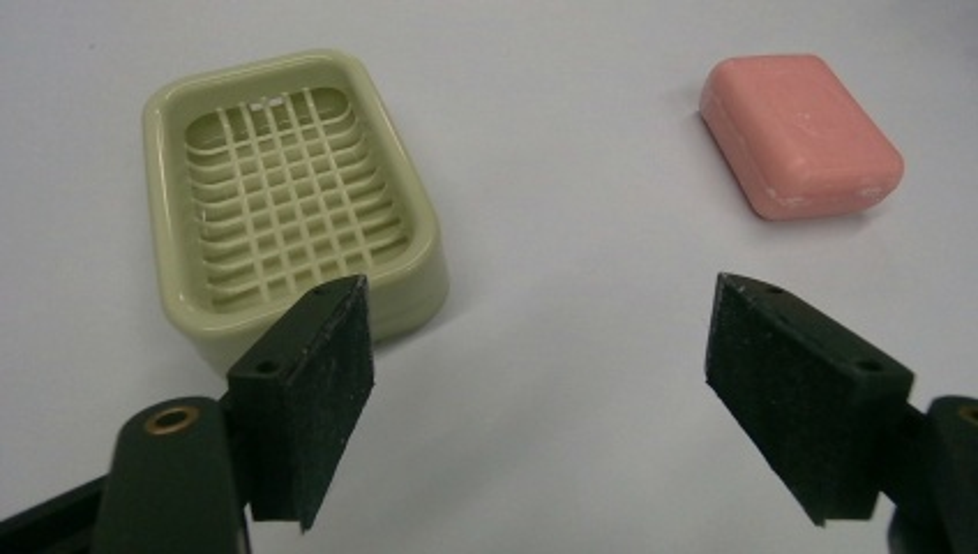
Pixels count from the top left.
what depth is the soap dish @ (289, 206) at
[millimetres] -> Close to 183 millimetres.
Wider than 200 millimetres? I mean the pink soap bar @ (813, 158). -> no
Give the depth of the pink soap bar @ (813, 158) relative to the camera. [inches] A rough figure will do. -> 7 inches, roughly.
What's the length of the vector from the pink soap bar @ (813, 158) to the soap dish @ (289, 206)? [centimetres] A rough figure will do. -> Best guess: 20 centimetres.
